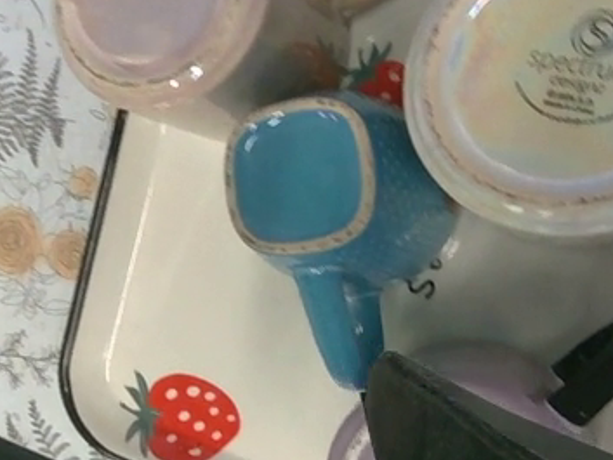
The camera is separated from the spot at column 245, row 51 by 25.1 cm.
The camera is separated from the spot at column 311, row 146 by 24.9 cm.
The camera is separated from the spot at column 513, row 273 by 33.2 cm.
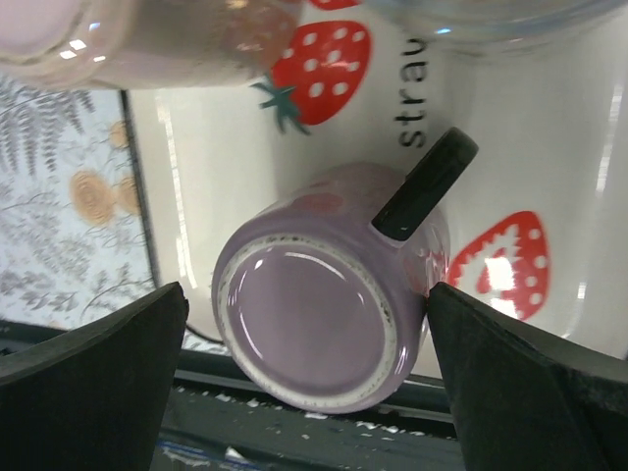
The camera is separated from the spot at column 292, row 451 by 30.2 cm.
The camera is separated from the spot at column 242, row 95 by 22.7 cm.
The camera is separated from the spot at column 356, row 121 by 21.1 cm.
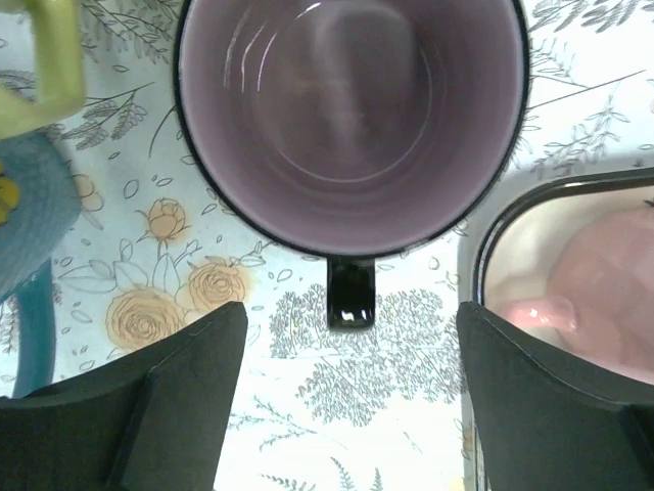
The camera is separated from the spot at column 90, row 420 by 6.4 cm.
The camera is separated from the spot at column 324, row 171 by 19.6 cm.
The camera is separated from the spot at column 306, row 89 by 18.7 cm.
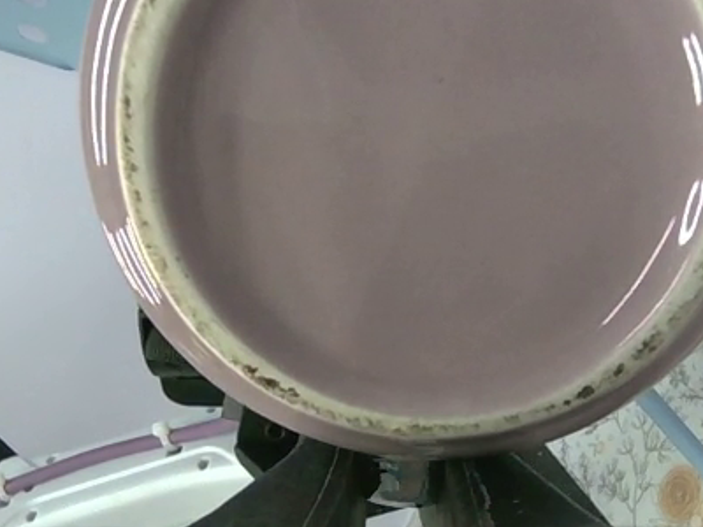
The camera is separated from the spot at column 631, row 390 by 9.3 cm.
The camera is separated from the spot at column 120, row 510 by 35.8 cm.
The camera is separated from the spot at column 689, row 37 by 8.2 cm.
